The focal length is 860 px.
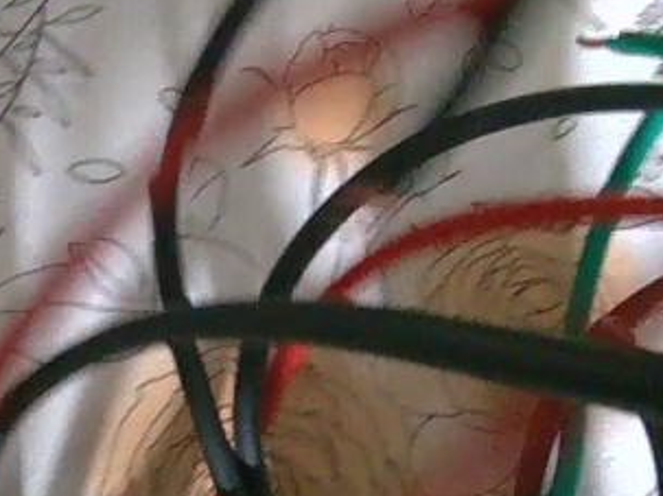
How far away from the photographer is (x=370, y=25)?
0.12 m

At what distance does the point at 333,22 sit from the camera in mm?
125

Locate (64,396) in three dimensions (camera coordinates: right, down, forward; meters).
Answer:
(-0.033, 0.018, 0.101)

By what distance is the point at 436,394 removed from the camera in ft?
0.36

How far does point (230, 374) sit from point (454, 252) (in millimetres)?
34

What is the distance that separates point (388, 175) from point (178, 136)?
29 mm

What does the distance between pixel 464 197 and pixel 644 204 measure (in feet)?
0.08

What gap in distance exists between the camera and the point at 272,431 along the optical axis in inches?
4.12

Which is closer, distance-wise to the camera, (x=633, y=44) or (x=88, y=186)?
(x=88, y=186)

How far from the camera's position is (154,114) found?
11.6 cm

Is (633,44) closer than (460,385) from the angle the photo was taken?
No

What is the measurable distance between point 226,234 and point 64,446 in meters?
0.03

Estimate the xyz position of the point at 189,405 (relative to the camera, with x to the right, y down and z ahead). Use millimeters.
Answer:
(-18, 19, 103)

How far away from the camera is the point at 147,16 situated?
12.0cm

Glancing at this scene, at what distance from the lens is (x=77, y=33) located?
0.12m

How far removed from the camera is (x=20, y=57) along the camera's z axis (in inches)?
4.53

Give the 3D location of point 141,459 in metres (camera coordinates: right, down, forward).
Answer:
(-0.023, 0.026, 0.101)

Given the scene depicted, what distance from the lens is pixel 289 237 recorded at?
0.11m

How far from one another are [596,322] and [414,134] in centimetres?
3.4

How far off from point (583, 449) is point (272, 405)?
0.04 m

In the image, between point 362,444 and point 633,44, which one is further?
point 633,44
